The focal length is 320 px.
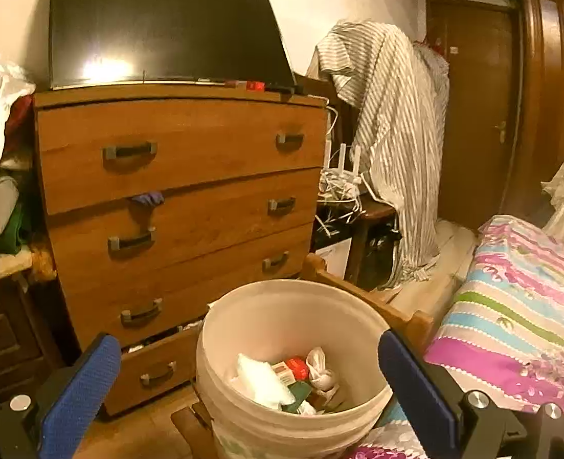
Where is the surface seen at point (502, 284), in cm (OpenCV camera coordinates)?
(49.5, 11.0, 56.2)

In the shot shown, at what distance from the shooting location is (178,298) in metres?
0.712

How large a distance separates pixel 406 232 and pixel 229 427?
1347 mm

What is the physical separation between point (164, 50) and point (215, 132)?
0.328 m

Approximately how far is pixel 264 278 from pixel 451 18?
110.12 inches

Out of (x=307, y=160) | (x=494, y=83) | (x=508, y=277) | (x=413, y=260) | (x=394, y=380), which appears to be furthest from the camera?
(x=494, y=83)

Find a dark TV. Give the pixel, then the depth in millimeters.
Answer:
(161,23), 687 millimeters

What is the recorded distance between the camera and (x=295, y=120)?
0.793 meters

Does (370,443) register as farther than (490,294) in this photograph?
No

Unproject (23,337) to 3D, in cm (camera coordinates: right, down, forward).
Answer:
(-53.6, 22.0, 46.0)

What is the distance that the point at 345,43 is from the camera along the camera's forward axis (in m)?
1.366

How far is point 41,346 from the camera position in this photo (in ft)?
1.631

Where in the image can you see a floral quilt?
(529, 320)

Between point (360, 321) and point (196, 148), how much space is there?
0.452m

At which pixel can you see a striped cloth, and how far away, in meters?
[391,126], 1.352 meters

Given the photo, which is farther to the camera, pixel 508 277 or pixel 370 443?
pixel 508 277

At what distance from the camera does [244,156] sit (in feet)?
2.332

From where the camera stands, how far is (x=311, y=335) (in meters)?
0.458

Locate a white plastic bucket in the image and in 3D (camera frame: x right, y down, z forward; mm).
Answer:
[273, 448], at (-3, 212, 252)

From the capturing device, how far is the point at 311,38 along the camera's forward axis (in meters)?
1.309

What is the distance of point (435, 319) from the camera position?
4.115ft
